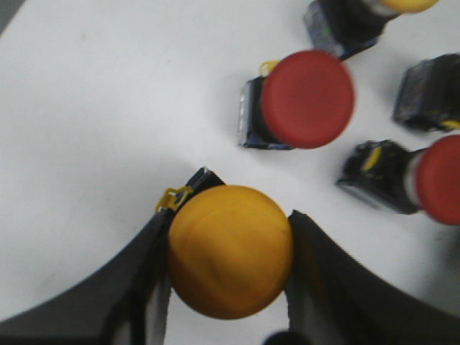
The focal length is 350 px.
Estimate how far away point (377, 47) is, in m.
0.227
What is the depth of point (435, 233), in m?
0.229
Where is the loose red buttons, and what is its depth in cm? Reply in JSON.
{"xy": [307, 98], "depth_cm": 14.0}
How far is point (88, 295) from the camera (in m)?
0.071
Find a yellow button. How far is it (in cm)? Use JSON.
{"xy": [231, 250], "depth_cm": 10.6}
